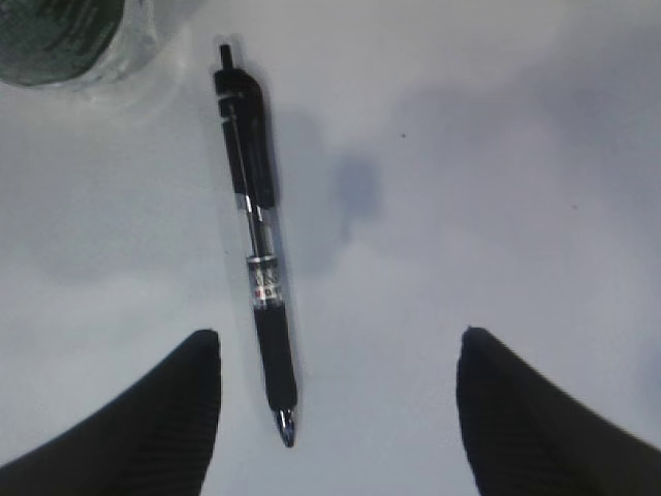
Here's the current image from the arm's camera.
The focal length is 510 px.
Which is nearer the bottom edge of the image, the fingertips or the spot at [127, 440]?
the spot at [127, 440]
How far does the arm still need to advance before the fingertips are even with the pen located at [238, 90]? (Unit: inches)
3.2 in
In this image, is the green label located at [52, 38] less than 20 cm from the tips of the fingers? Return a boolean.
true
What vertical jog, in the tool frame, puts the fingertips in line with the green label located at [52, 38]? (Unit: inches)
2.8 in up
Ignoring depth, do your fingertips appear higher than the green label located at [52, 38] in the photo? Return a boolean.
false
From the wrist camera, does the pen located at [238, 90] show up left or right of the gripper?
left
